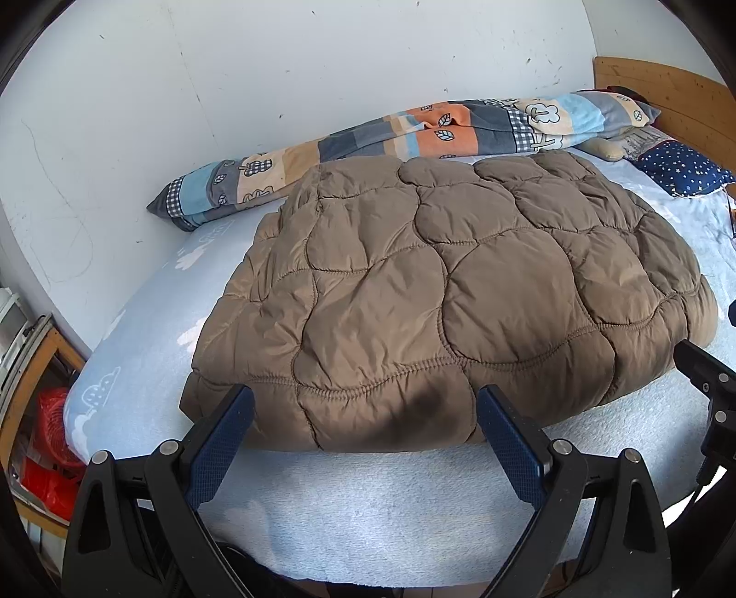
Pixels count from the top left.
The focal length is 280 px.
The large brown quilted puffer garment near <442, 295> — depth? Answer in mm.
171 millimetres
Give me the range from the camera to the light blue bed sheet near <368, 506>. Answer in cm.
17.6 centimetres
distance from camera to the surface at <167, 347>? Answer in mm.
431 millimetres
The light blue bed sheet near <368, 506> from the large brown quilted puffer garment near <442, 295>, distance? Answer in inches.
6.5 inches
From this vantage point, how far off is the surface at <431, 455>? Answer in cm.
19.4 centimetres
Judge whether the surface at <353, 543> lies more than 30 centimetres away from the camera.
no
